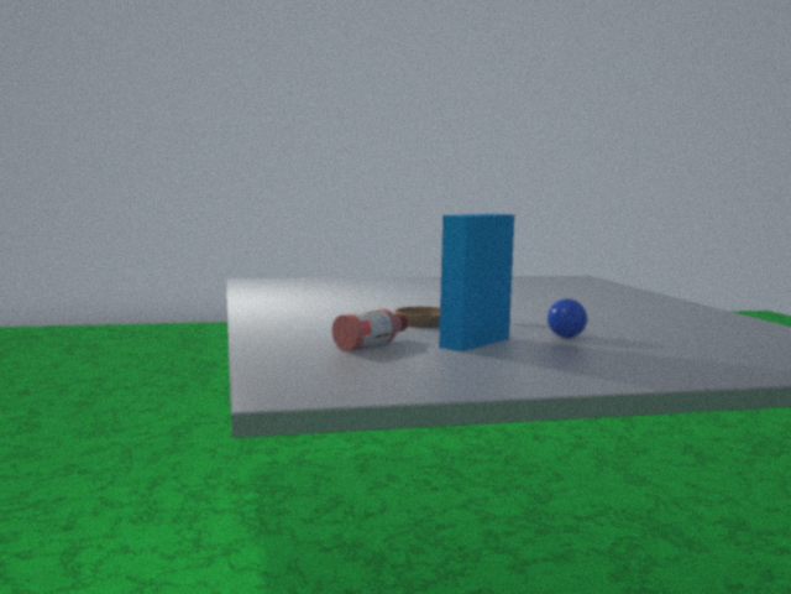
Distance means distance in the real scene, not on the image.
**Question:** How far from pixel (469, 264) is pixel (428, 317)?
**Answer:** roughly 21.1cm

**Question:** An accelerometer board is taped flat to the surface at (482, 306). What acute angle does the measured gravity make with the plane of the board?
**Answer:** roughly 0 deg

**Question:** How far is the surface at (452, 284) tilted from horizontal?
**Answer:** roughly 90 deg

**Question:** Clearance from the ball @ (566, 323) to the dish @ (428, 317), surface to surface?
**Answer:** roughly 17.5cm

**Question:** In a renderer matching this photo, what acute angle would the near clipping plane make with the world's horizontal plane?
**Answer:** roughly 81 deg

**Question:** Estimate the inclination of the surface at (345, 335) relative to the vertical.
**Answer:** roughly 0 deg

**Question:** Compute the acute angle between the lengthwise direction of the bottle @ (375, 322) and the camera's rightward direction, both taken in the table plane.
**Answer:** roughly 48 deg

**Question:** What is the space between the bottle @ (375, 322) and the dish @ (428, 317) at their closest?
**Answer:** roughly 9.0cm

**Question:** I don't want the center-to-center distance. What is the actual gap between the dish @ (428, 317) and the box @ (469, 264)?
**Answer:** roughly 9.3cm

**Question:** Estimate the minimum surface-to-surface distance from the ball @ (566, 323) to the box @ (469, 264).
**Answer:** roughly 6.9cm

